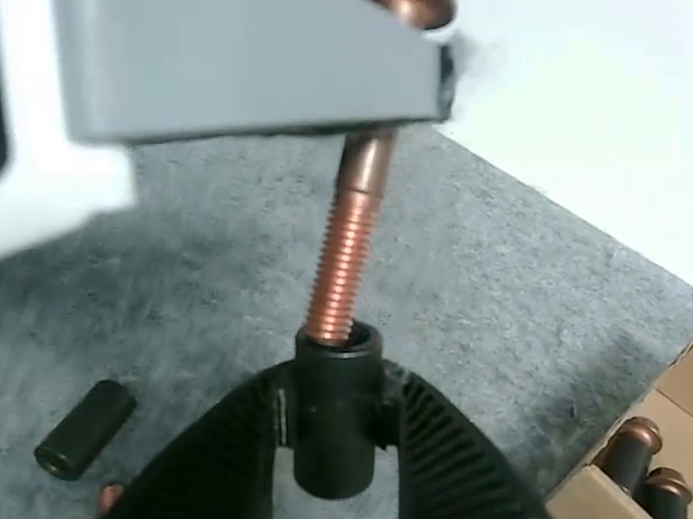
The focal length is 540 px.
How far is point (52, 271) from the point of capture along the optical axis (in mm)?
262

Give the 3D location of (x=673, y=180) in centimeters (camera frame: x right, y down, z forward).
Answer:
(24.6, -6.0, 40.1)

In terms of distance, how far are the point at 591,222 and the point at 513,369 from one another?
8.56 inches

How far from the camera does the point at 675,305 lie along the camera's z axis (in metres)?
0.383

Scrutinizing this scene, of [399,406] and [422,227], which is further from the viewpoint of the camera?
[422,227]

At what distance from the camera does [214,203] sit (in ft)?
1.106

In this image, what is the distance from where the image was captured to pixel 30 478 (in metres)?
0.188

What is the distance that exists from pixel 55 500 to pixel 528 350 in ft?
0.774

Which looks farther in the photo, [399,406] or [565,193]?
[565,193]

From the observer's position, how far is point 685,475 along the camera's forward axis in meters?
0.258

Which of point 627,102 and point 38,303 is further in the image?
point 627,102

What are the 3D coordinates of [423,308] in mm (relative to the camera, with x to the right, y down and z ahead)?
(45, 28, 310)

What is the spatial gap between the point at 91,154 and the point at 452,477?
0.242ft

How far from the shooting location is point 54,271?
263 mm

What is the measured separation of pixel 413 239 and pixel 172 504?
0.298 meters

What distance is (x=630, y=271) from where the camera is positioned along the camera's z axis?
0.404 m

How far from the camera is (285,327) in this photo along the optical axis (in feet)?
0.890

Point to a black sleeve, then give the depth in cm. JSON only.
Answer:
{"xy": [333, 429], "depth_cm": 11.8}

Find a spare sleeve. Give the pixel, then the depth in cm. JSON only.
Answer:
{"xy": [84, 427], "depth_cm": 19.4}
